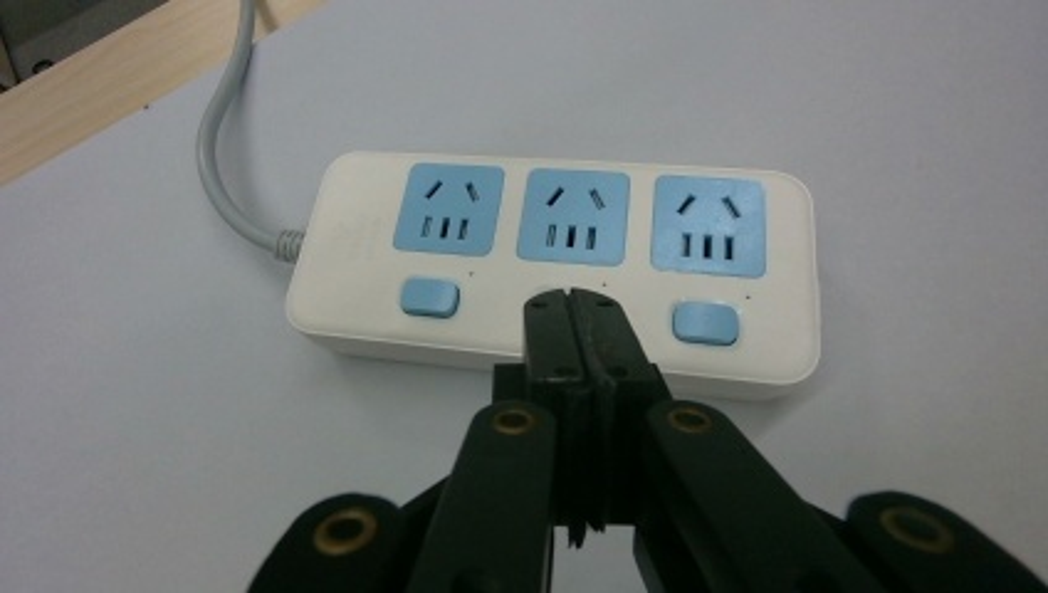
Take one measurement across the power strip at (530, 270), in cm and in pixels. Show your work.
Real size ≈ 16.4 cm
Edge pixels: (300, 256), (816, 288)
Size in the image = √((816 − 300)² + (288 − 256)²) = 517 px
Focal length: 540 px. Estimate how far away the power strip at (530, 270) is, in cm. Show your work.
Distance = focal length × real size / size in the image = 540 × 16.4 / 517 = 17.1 cm
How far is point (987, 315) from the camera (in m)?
0.18
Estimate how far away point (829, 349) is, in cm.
18.1
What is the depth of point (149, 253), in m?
0.23
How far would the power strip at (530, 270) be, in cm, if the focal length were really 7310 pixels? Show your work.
Distance = focal length × real size / size in the image = 7310 × 16.4 / 517 = 231.9 cm
